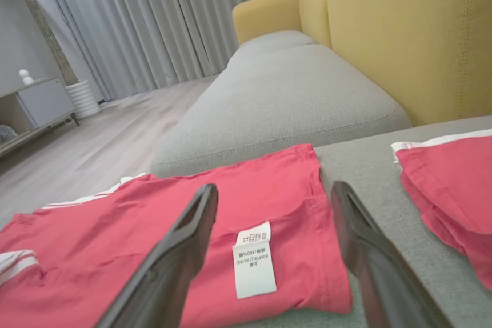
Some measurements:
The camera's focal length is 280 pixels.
Do you know how wide the label is in centimetres?
2.6cm

